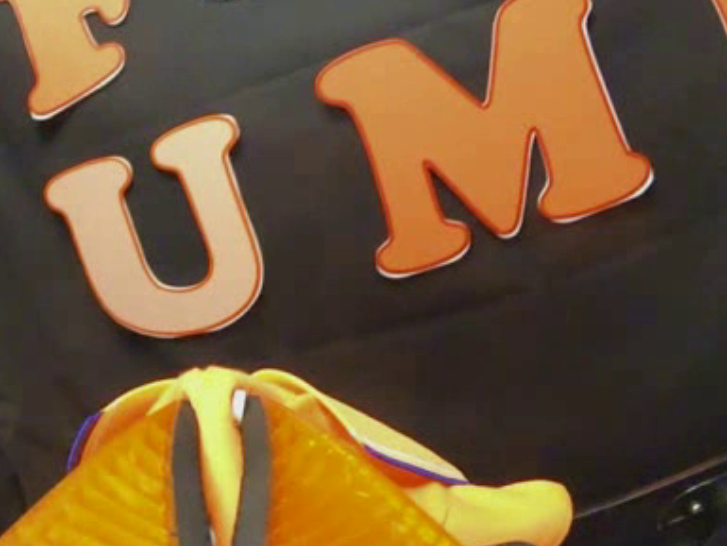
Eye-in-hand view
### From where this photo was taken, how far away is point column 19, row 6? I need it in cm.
Approximately 85.5 centimeters

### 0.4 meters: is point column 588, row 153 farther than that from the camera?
Yes

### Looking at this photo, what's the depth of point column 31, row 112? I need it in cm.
Approximately 87.5 centimeters

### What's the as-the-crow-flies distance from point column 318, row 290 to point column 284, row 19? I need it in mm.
Approximately 435 millimeters

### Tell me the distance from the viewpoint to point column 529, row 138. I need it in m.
Approximately 0.755 meters

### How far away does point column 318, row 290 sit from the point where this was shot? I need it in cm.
Approximately 85.0 centimeters

